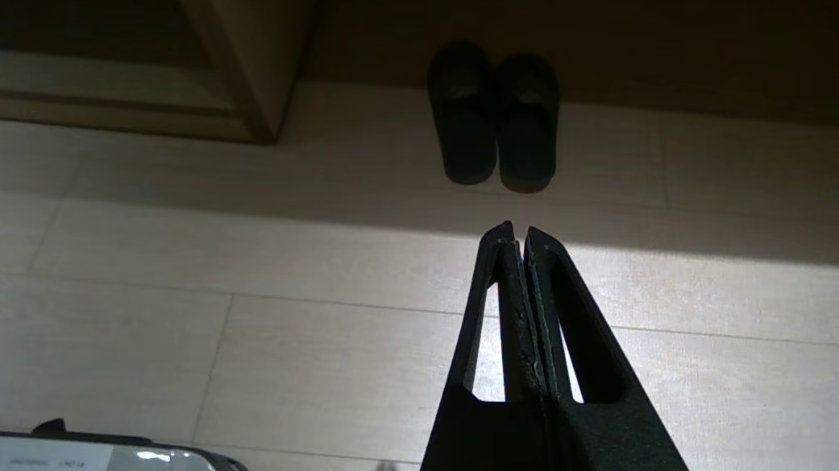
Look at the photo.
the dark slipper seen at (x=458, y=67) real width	9 cm
